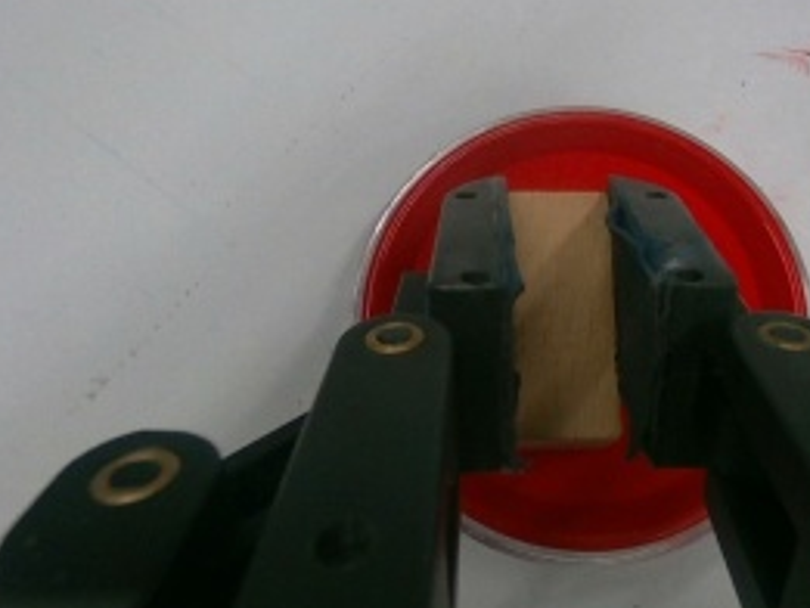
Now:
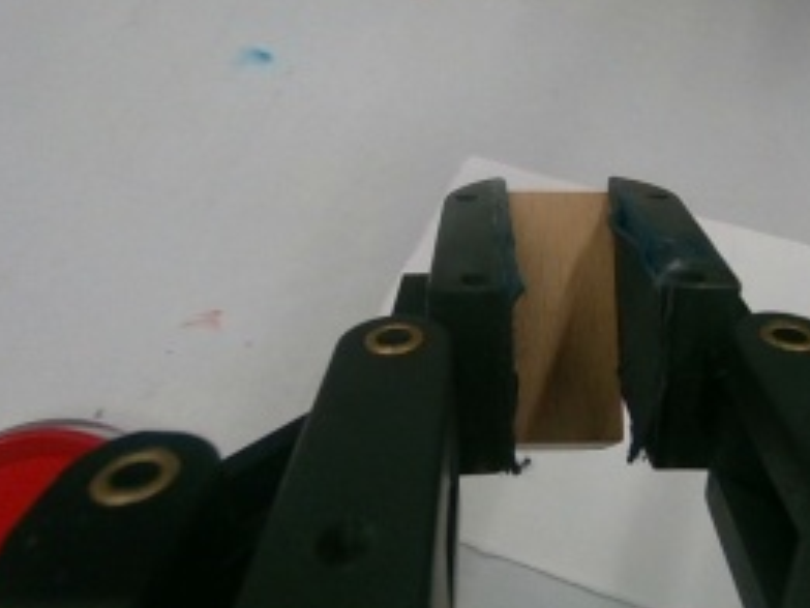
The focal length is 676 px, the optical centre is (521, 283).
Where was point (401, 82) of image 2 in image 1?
out of view
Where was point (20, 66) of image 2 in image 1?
out of view
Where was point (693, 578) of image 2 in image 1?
out of view
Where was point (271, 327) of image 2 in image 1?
out of view
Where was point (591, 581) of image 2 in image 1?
out of view
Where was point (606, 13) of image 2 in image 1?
out of view
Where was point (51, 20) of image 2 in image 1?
out of view
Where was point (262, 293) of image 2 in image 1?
out of view
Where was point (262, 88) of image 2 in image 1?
out of view
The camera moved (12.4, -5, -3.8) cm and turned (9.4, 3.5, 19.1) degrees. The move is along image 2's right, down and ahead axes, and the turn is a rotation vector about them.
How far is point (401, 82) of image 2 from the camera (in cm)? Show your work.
Same point in image 1: out of view, so can't triangulate
Depth by eye ~ 22.2 cm
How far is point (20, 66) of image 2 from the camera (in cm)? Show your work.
Same point in image 1: out of view, so can't triangulate
Depth by eye ~ 23.1 cm
